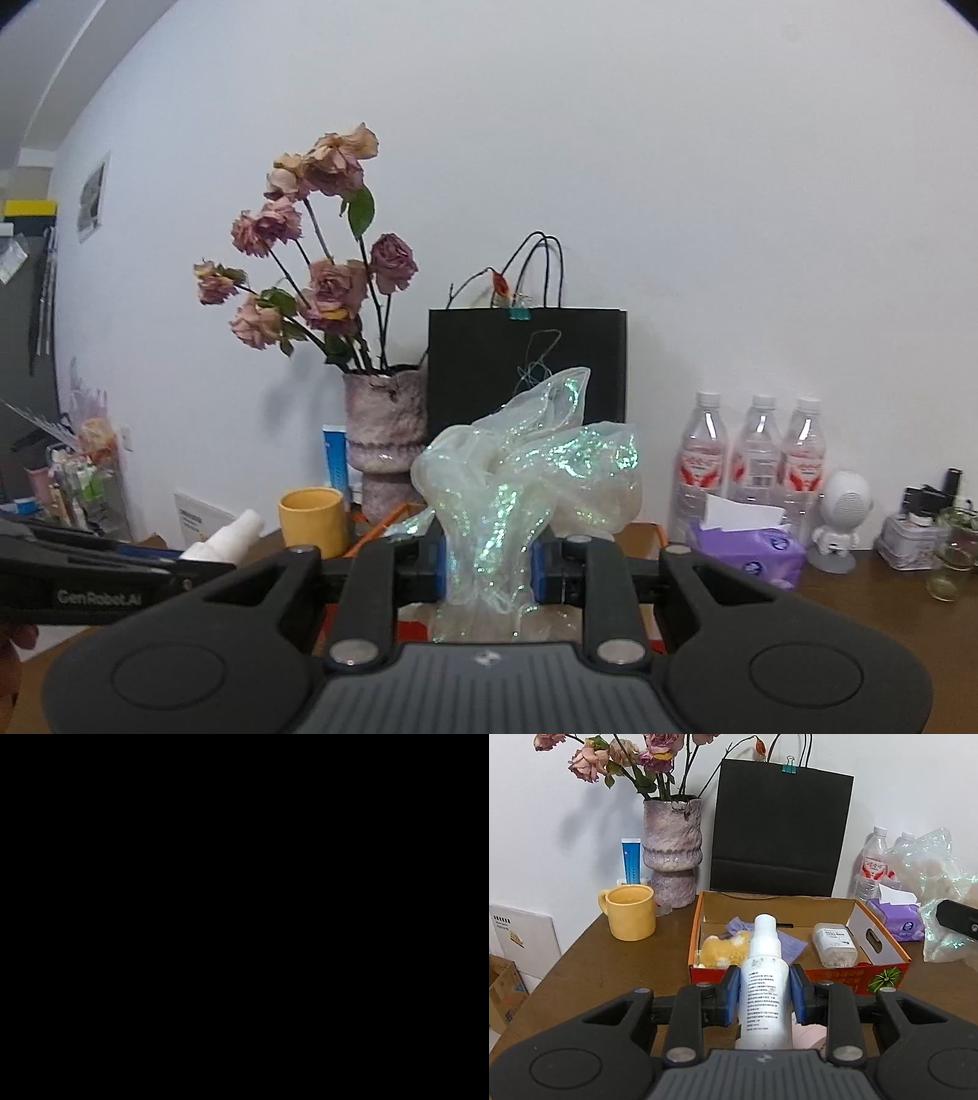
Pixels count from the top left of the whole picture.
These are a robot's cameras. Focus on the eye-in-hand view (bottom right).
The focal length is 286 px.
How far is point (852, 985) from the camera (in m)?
0.40
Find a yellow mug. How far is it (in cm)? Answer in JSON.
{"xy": [631, 918], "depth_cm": 47.2}
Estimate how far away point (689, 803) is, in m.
0.53
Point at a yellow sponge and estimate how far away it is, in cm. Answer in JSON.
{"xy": [726, 950], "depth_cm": 42.0}
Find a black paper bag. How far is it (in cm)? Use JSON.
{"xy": [780, 832], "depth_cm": 53.9}
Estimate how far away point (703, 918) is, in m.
0.54
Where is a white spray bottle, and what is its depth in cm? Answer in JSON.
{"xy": [766, 988], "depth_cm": 13.0}
